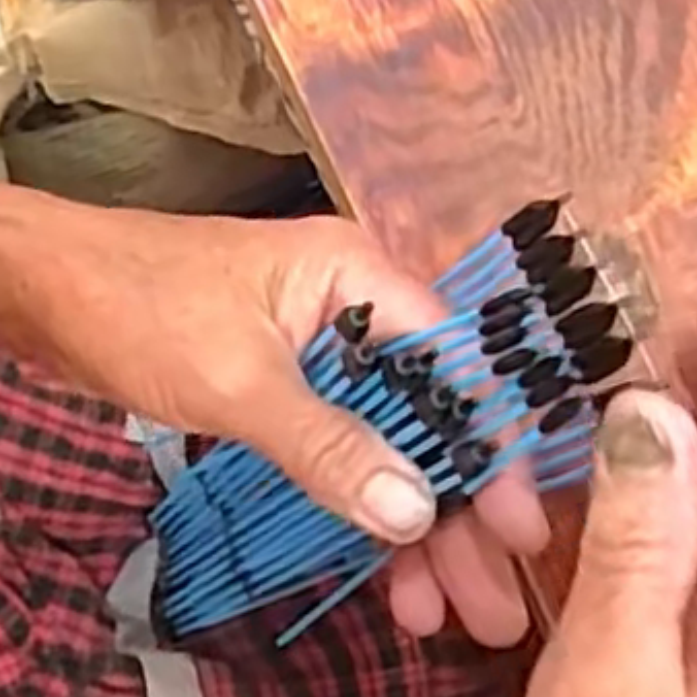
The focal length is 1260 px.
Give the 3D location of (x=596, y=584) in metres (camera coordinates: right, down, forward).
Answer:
(0.048, 0.045, 0.254)

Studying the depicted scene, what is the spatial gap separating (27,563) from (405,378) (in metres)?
0.284

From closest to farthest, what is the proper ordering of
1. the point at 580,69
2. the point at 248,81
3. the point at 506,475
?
the point at 506,475 → the point at 580,69 → the point at 248,81

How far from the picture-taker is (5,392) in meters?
0.521

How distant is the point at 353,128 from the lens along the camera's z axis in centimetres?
36.1

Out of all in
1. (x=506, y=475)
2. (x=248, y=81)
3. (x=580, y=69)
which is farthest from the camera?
(x=248, y=81)

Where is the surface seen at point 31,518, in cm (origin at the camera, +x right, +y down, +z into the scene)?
(-13.2, 7.0, 53.6)

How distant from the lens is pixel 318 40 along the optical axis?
36.8 centimetres

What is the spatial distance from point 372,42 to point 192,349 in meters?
0.120

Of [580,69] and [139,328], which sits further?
[580,69]

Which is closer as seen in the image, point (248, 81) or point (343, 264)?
point (343, 264)

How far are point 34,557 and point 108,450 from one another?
52 millimetres

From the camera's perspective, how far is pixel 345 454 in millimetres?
317

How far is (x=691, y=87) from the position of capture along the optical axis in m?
0.382

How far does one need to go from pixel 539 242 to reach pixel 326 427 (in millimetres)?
70

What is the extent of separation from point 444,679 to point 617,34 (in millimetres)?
313

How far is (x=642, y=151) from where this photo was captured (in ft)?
1.232

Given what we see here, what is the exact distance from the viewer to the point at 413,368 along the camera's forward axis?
294 mm

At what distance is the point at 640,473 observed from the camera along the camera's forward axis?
10.14 inches

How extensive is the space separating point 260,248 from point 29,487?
9.99 inches

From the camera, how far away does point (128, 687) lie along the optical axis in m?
0.540

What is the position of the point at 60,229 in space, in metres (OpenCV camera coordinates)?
(-0.074, -0.031, 0.322)
